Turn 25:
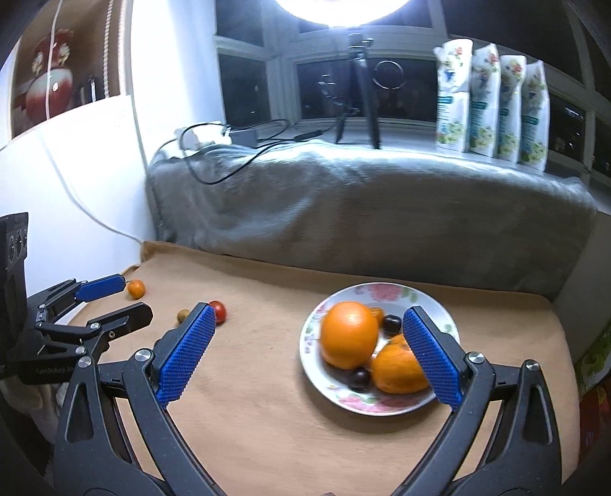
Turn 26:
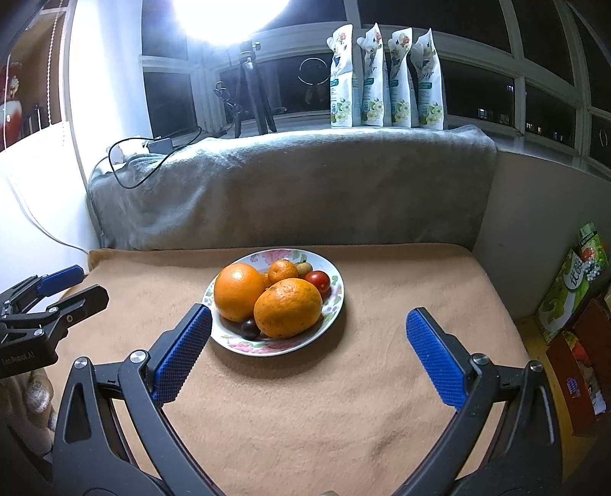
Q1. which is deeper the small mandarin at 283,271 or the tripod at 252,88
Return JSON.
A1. {"value": "tripod"}

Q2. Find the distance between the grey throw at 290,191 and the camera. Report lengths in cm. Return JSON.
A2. {"value_cm": 32.7}

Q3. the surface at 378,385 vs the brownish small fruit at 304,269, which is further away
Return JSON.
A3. {"value": "brownish small fruit at 304,269"}

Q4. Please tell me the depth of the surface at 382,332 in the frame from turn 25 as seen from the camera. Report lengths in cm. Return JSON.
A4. {"value_cm": 26.3}

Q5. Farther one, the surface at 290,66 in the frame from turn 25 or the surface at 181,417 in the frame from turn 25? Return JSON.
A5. {"value": "surface at 290,66 in the frame from turn 25"}

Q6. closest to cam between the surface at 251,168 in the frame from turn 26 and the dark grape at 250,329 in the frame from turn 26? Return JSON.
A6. {"value": "dark grape at 250,329 in the frame from turn 26"}

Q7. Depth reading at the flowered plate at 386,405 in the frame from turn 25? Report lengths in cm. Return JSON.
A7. {"value_cm": 17.2}

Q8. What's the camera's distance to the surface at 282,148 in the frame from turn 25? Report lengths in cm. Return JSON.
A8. {"value_cm": 32.0}

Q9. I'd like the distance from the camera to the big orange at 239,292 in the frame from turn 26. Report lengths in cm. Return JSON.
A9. {"value_cm": 24.9}

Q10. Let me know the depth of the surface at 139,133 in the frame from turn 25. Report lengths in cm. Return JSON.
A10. {"value_cm": 38.6}

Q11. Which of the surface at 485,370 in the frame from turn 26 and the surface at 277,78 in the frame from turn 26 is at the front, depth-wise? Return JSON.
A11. {"value": "surface at 485,370 in the frame from turn 26"}

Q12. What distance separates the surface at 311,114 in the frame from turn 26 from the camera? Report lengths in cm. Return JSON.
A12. {"value_cm": 96.3}

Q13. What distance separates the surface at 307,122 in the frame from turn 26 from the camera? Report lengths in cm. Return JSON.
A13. {"value_cm": 98.2}

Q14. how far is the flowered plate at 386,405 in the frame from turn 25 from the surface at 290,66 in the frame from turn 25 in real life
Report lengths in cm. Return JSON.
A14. {"value_cm": 117.8}

